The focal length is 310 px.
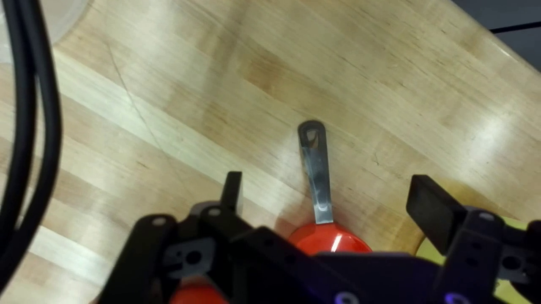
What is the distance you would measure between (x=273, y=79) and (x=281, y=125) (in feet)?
0.114

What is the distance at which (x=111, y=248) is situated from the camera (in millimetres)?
253

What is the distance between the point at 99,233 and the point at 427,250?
26.7 cm

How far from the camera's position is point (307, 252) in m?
0.229

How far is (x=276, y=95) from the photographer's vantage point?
23.1 cm

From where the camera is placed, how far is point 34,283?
255 mm

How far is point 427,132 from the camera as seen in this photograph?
0.245m

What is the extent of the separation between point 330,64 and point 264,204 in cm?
12.0

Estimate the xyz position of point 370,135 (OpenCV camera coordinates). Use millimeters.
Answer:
(78, -13, 243)

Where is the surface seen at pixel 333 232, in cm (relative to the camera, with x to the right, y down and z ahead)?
(4.5, 5.8, 22.3)

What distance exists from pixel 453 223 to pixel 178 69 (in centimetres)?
19.2

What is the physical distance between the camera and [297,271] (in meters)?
0.079

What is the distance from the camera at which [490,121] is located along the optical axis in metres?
0.245

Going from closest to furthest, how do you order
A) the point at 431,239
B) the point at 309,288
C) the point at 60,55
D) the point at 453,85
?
1. the point at 309,288
2. the point at 431,239
3. the point at 60,55
4. the point at 453,85

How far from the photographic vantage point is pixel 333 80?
23.1 centimetres

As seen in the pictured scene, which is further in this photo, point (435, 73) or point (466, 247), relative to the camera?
point (435, 73)

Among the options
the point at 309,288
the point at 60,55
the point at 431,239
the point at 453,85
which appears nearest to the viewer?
the point at 309,288

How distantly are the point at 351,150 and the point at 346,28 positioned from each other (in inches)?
3.58

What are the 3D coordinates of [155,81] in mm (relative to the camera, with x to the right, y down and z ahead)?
(-83, -51, 223)

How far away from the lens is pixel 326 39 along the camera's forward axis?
22.3cm

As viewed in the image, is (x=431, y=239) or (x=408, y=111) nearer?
(x=431, y=239)

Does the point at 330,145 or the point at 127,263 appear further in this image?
the point at 330,145

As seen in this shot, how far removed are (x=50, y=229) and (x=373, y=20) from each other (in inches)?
11.50
